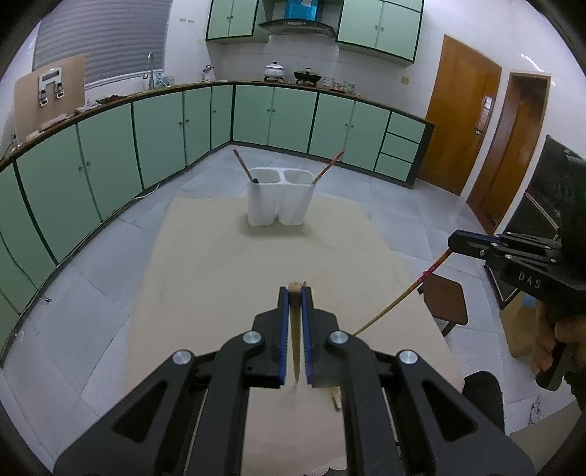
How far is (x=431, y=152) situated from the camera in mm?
2320

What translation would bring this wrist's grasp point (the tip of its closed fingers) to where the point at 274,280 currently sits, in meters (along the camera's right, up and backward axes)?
(-0.038, -0.042, -0.293)

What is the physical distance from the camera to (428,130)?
1754 millimetres

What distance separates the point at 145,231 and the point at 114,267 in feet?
1.057

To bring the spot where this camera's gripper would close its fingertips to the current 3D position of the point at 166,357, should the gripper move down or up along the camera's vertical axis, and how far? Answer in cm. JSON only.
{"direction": "down", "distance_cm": 14.6}

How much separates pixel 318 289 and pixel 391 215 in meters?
1.518

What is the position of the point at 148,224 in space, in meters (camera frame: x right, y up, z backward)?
(-0.931, 0.102, -1.222)

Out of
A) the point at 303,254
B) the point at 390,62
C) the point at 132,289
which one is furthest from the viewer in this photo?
the point at 390,62

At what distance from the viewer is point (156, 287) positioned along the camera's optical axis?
1.191 feet

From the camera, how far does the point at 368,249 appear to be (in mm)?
531

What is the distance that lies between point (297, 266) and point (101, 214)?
4.639 feet

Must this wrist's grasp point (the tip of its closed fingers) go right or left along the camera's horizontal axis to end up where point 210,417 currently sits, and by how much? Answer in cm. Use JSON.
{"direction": "left", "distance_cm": 2.0}

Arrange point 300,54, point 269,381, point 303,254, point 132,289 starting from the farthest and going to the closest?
point 300,54 → point 132,289 → point 303,254 → point 269,381

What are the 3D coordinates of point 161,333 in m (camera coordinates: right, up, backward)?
(-0.218, -0.152, -0.300)

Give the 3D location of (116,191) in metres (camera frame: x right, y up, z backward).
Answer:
(-1.196, 0.328, -1.139)

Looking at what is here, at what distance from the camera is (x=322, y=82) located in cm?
205.1

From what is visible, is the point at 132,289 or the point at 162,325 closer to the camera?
the point at 162,325

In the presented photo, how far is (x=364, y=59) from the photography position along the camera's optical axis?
6.158 ft

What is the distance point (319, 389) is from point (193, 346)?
0.664ft

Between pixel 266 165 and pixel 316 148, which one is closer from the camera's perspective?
pixel 266 165

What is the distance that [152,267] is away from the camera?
394 millimetres

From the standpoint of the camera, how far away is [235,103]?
7.004 ft

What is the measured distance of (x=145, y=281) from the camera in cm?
36.6

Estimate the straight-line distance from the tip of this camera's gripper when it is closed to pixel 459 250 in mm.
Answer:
163

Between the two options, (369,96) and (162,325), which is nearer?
(162,325)

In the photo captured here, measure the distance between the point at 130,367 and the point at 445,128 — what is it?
10.527ft

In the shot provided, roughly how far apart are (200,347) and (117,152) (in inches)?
56.44
